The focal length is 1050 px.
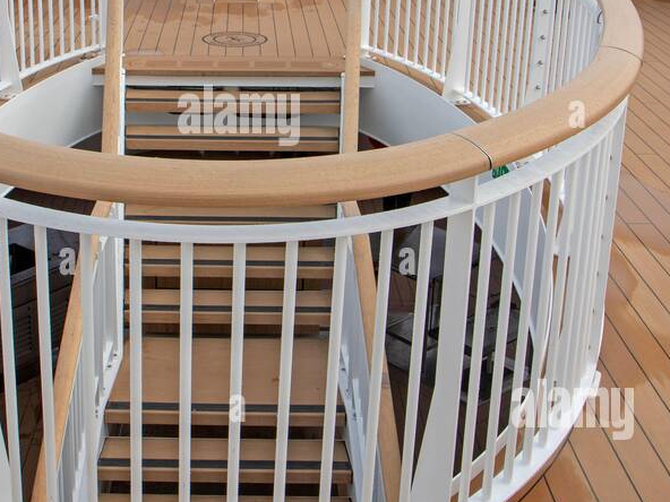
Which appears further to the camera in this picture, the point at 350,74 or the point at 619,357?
the point at 350,74

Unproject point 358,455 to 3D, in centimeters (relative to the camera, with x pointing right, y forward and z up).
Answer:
(11, 562, -106)

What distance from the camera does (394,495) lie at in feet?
13.3

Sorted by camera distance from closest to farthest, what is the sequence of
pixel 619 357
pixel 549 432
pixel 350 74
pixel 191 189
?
pixel 191 189
pixel 549 432
pixel 619 357
pixel 350 74

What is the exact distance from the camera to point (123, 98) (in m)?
7.11

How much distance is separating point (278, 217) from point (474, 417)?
172 inches

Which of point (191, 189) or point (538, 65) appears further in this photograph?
point (538, 65)

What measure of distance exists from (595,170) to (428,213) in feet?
3.03

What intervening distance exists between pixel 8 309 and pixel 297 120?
5.18 m

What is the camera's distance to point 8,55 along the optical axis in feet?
20.8

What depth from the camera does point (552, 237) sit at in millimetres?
2784

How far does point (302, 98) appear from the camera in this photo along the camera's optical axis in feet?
23.8

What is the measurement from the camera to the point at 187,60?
7281 millimetres

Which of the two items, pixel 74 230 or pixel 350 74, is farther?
pixel 350 74

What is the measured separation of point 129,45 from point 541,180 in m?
5.80

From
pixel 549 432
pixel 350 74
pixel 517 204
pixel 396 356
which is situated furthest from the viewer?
pixel 396 356

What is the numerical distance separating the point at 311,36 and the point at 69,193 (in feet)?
21.3

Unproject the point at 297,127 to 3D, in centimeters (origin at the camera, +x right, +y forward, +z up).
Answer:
(-27, 734, 87)

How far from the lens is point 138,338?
221 cm

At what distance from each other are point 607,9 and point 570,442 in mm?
1423

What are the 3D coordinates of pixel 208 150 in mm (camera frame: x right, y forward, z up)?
(-869, 7149, 689)

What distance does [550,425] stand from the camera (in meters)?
3.31

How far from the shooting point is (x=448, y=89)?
6.49 metres
